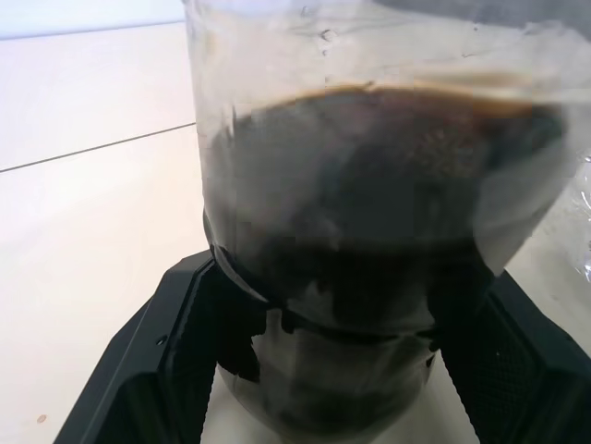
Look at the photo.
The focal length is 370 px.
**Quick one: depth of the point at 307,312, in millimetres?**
64 millimetres

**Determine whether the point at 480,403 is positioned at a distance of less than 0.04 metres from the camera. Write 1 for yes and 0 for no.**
0

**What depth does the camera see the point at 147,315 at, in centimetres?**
6.6 centimetres

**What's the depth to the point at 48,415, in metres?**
0.102 metres

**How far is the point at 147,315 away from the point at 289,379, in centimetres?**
3.1 centimetres

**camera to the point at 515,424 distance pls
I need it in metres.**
0.063 metres

